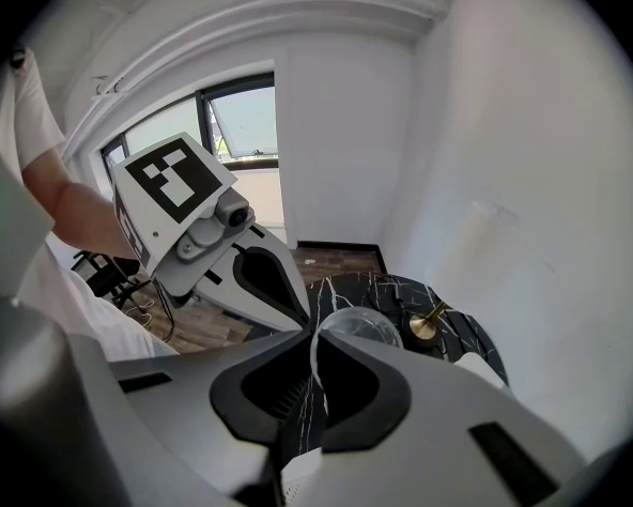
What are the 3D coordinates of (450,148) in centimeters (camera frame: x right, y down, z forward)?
(66.1, -52.3, 57.4)

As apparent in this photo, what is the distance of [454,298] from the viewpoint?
0.755ft

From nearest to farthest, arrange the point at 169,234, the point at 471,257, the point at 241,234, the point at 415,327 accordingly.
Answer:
1. the point at 169,234
2. the point at 241,234
3. the point at 471,257
4. the point at 415,327

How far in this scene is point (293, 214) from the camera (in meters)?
1.703

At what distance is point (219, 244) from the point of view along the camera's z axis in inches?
4.90

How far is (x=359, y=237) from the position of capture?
1.799 meters

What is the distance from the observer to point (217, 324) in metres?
1.130

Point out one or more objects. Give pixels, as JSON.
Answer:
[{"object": "cup", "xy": [360, 326]}]

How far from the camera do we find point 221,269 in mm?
121

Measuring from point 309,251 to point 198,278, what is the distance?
1.819 meters

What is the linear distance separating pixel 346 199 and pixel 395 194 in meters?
0.461

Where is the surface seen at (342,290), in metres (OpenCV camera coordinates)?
(0.089, 0.126, 0.540)

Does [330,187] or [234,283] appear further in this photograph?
[330,187]

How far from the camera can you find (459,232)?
22.0 cm

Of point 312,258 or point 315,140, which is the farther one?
point 312,258

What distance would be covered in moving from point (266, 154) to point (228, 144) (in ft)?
1.620

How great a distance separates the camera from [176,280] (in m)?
0.093

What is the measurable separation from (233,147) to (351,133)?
4.538ft
